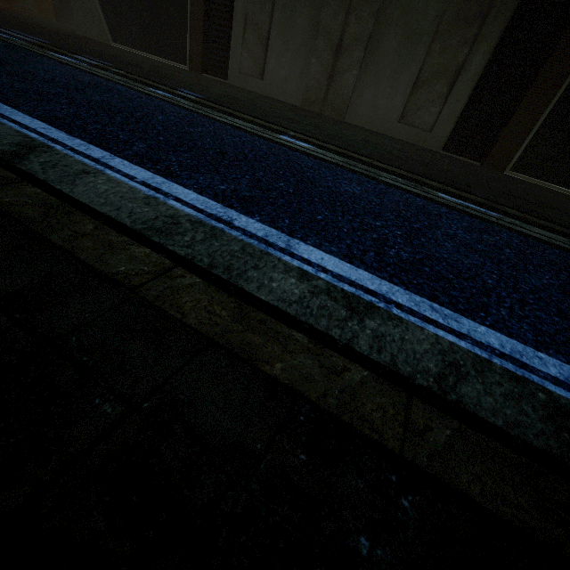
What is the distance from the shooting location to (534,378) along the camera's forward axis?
4.81ft

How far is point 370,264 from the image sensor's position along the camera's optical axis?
2.03 m

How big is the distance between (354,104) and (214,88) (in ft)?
13.9

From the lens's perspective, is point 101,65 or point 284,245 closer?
point 284,245

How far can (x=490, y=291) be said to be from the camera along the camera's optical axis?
2125 millimetres

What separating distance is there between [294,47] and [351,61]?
197 centimetres

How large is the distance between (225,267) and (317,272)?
1.85ft

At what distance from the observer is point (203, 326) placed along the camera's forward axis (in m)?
1.20

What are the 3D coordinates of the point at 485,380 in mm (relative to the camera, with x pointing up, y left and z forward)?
(-460, -965, 1369)

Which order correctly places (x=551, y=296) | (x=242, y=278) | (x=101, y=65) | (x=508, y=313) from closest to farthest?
(x=242, y=278)
(x=508, y=313)
(x=551, y=296)
(x=101, y=65)

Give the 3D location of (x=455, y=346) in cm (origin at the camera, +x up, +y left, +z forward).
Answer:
(-33, -91, 152)

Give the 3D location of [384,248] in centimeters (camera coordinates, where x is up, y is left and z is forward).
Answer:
(29, -80, 229)

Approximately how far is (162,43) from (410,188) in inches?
481

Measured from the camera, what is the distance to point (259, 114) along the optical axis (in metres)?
6.12

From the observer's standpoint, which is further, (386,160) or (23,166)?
(386,160)

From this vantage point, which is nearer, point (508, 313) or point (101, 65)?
point (508, 313)

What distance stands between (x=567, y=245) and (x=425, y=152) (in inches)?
193

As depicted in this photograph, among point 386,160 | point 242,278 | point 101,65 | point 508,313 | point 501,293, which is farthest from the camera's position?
point 101,65

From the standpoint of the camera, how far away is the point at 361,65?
834 cm

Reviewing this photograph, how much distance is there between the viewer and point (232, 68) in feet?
33.1

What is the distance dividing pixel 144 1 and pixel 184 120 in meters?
10.8

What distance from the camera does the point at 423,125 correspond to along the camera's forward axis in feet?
27.2

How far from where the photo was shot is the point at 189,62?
10.7 m
